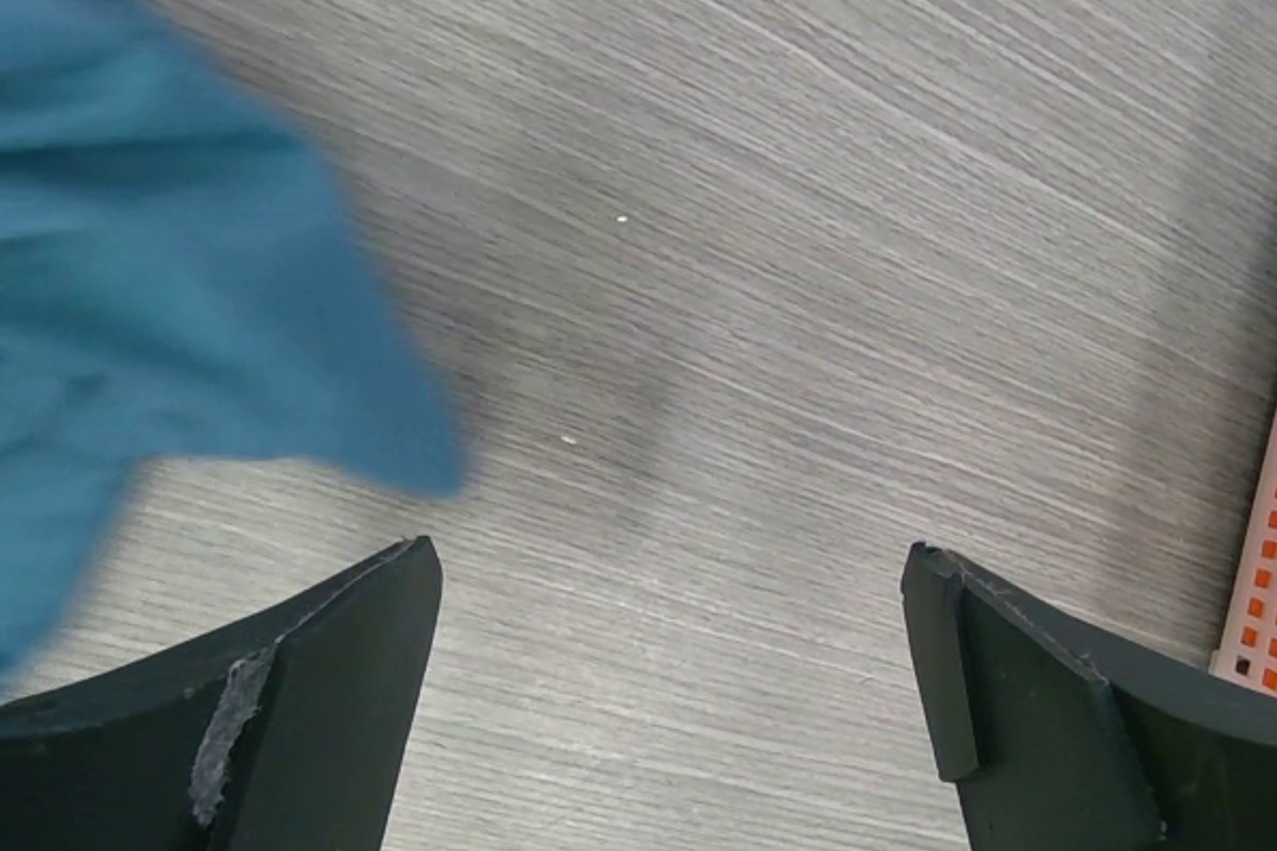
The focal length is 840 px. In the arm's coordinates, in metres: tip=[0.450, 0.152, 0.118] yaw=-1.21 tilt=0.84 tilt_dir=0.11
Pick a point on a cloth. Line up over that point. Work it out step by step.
Cloth: at (193, 299)
Going straight down, the gripper lands at: (589, 509)
Gap right in the picture: about -0.099 m
Gap up in the picture: about 0.055 m
Picture right, in the arm's axes = (cos(yaw), sin(yaw)) = (cos(-1.21), sin(-1.21)) = (0.353, -0.936)
Picture up, in the arm's axes = (-sin(yaw), cos(yaw)) = (0.936, 0.353)
Move = gap right * picture right + gap up * picture up = -0.099 * (0.353, -0.936) + 0.055 * (0.936, 0.353) = (0.017, 0.112) m
Target = tip + move = (0.450, 0.152) + (0.017, 0.112) = (0.467, 0.264) m
Distance to move = sqrt(0.017^2 + 0.112^2) = 0.113 m
Lined up to begin with (within 0.02 m)? 0.113 >= 0.02, so no
